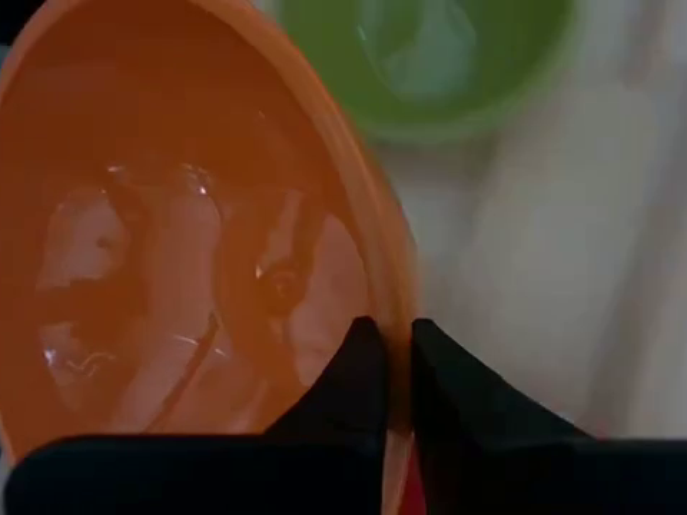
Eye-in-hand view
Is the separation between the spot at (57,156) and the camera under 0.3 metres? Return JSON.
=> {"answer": true}
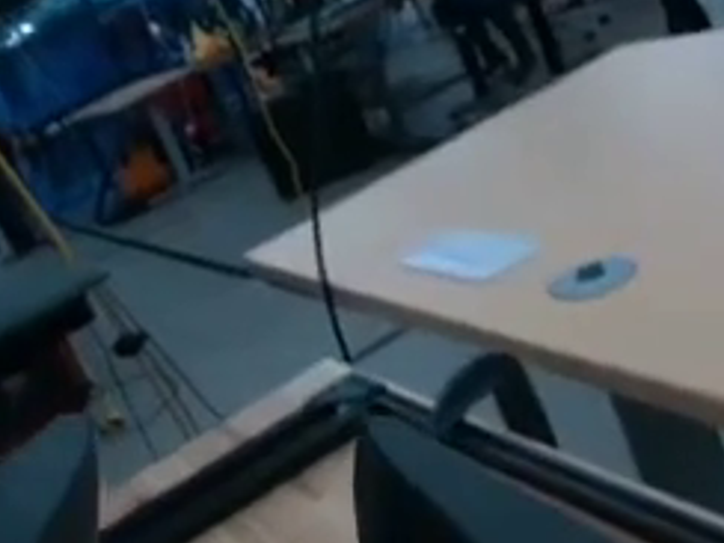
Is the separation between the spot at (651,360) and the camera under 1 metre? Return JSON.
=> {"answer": true}
